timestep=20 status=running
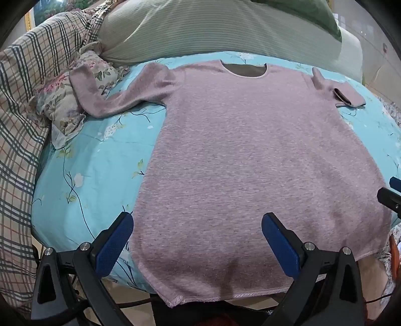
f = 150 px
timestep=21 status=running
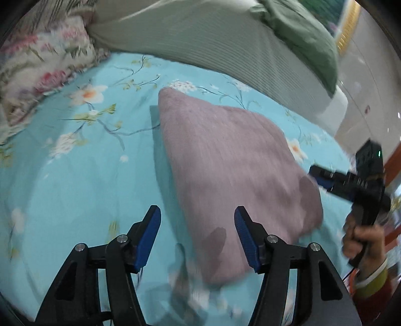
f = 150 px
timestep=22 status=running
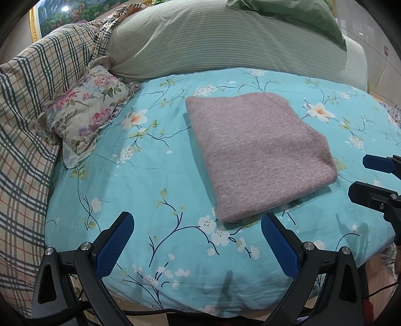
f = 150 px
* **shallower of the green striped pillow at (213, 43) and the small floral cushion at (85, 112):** the small floral cushion
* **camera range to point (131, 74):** 55 cm
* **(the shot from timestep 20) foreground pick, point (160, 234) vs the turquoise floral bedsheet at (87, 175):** point (160, 234)
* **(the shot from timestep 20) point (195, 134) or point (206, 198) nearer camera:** point (206, 198)
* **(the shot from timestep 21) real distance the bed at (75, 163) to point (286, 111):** 66 cm
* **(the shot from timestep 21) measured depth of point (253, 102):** 45 cm
